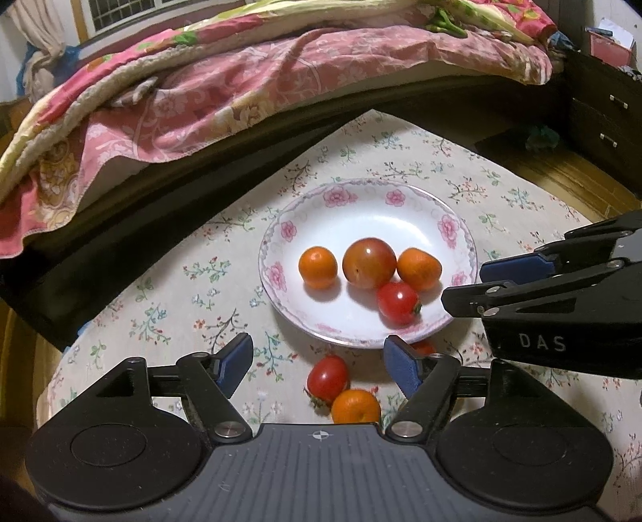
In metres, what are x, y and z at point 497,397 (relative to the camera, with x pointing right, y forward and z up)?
(0.047, 0.064, -0.033)

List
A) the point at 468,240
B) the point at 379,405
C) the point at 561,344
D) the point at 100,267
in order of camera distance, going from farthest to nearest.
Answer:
the point at 100,267 > the point at 468,240 > the point at 379,405 > the point at 561,344

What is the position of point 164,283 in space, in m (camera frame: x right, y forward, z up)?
(-0.163, 0.285, -0.013)

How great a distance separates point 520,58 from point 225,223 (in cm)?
86.8

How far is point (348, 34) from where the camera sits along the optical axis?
0.354 metres

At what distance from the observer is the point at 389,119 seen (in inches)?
15.72

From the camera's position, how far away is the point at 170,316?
0.853ft

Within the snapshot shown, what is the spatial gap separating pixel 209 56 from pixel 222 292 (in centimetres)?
28.6

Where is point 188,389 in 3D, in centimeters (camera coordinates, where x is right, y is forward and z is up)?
(-3.9, 8.0, -3.6)

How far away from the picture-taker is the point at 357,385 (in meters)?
0.207

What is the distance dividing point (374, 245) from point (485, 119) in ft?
2.073

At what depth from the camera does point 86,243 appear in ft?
0.883

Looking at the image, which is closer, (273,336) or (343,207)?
(273,336)

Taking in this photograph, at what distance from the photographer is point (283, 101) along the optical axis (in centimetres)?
32.2

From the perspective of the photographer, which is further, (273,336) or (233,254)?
(233,254)

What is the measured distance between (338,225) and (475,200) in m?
0.171

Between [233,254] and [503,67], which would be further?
[503,67]

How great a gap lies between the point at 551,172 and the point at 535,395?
1.201 m

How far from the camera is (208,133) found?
0.910 ft

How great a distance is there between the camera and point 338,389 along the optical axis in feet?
0.624

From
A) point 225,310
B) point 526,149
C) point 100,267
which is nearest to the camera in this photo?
point 225,310

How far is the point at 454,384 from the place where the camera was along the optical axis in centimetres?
8.2

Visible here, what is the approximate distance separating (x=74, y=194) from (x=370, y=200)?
1.051 ft
